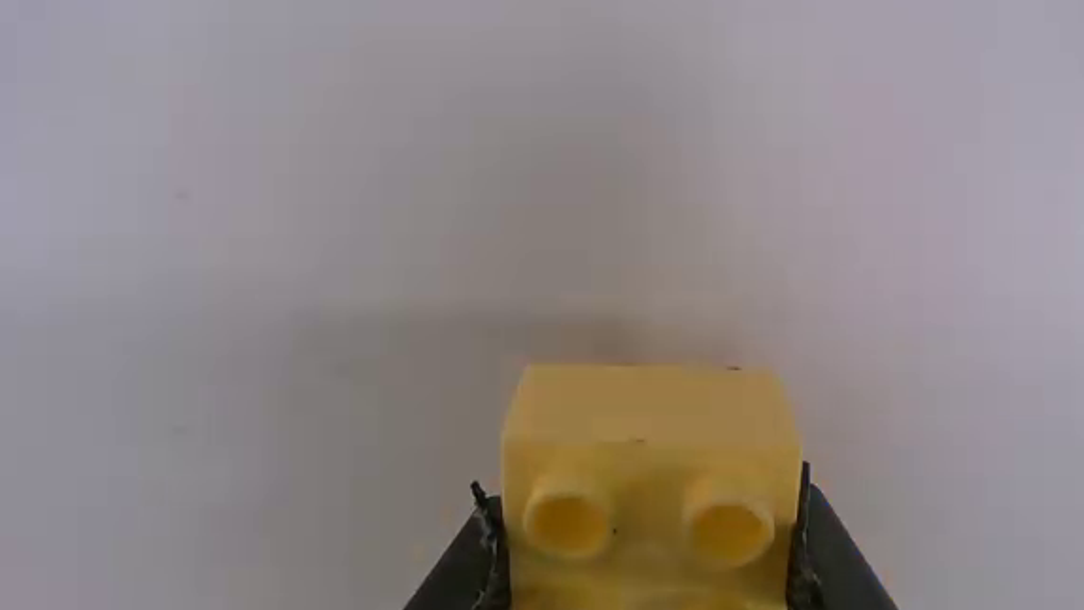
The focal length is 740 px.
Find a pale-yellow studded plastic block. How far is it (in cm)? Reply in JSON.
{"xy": [652, 476], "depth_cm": 8.0}
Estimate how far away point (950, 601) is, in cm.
12.3
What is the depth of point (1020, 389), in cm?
11.6
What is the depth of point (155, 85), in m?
0.105
